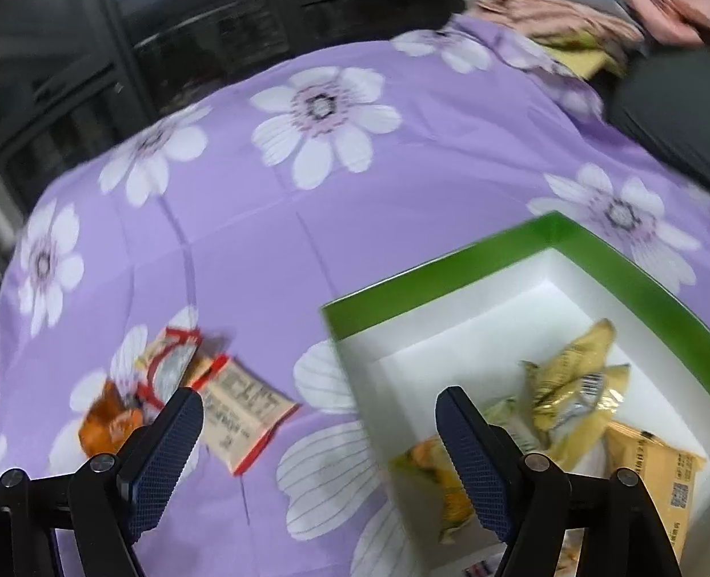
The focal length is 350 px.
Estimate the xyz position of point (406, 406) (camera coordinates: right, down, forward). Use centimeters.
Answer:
(3.6, 7.9, 22.7)

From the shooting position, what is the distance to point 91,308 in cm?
43.3

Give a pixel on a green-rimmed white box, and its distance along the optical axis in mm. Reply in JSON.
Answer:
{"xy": [444, 271], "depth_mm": 233}

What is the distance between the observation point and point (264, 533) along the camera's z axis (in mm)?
175

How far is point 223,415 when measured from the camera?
23.7 cm

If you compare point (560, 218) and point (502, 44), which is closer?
point (560, 218)

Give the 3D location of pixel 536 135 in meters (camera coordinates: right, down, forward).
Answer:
(0.285, -0.235, 0.460)

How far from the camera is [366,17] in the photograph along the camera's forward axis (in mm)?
968

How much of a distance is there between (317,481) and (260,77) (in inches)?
24.98

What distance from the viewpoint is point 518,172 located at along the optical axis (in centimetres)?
42.5

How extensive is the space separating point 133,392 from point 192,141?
387mm

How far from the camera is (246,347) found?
0.31 metres

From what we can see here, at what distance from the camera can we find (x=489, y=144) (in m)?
0.47

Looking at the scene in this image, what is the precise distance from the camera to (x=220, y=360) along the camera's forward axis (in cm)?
28.5

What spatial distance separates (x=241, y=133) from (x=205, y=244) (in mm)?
183

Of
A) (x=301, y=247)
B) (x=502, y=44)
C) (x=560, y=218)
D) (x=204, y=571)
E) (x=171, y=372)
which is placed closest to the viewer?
(x=204, y=571)

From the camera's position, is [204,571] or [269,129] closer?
[204,571]

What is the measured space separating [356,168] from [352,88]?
0.481ft
